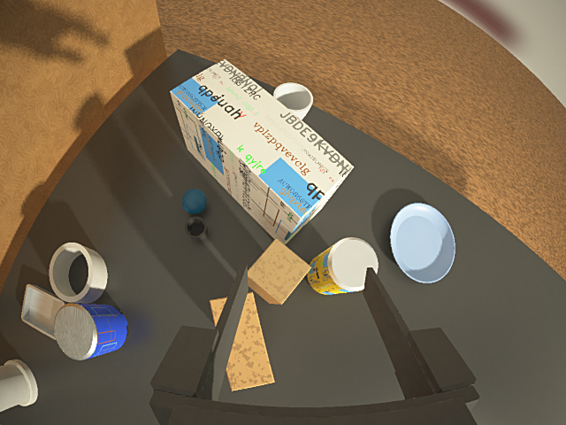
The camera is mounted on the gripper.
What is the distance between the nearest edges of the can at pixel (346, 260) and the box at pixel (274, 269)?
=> 0.029 m.
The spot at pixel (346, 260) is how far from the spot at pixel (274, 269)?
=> 0.096 m.
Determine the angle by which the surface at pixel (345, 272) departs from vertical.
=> 90 degrees.
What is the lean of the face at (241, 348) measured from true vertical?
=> 90 degrees.
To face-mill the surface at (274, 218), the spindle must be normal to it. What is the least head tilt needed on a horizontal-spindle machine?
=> 0 degrees.
